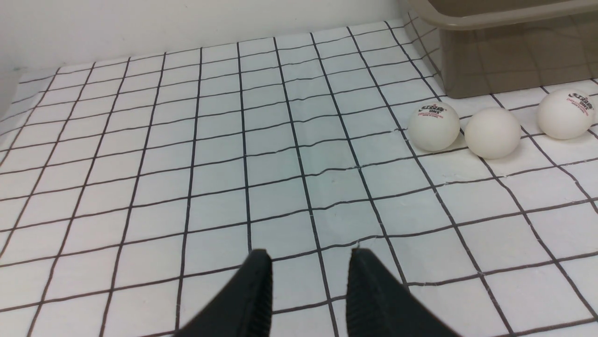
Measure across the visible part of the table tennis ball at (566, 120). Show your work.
True size ≈ 3.8 cm
Edge pixels: (566, 89), (566, 139)
Size in the image = 139 - 89 = 50 px
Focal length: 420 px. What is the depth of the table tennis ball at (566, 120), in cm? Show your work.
Distance from the camera = focal length × true size / size in the image = 420 × 3.8 / 50 = 31.9 cm
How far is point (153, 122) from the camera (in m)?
0.431
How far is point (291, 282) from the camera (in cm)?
27.1
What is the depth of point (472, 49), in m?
0.349
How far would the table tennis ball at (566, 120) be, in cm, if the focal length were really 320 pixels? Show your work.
Distance from the camera = focal length × true size / size in the image = 320 × 3.8 / 50 = 24.3 cm
